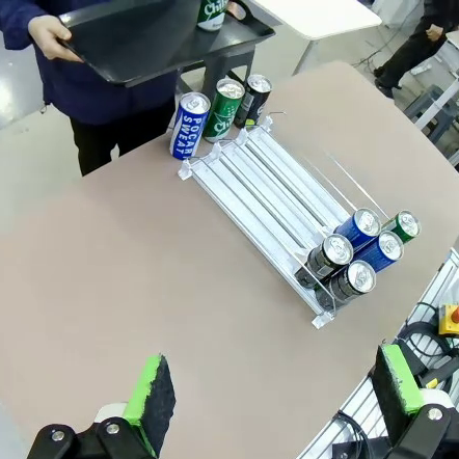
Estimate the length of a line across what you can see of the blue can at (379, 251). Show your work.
Actual span ≈ 4.9 cm
Endpoints: (371, 241), (391, 264)
Apparent span = sqrt((391 - 371)^2 + (264 - 241)^2) = 30 px
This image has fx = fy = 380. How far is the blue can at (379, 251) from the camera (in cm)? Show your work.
Depth = focal length * actual span / apparent span = 380 * 4.9 / 30 = 62.1 cm
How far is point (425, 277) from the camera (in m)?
0.766
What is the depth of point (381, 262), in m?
0.586
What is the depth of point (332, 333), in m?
0.645
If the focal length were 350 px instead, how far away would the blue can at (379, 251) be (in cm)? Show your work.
Depth = focal length * actual span / apparent span = 350 * 4.9 / 30 = 57.2 cm
